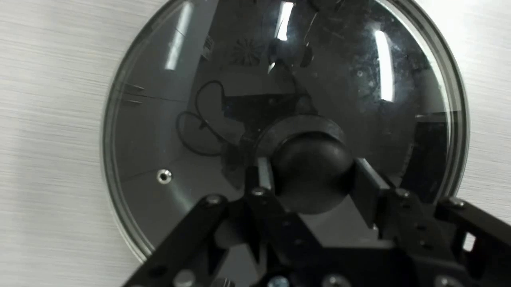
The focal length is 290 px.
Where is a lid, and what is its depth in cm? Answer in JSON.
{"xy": [236, 64], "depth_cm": 20.1}
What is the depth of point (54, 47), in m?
0.27
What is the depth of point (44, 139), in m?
0.28
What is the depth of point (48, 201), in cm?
29.5
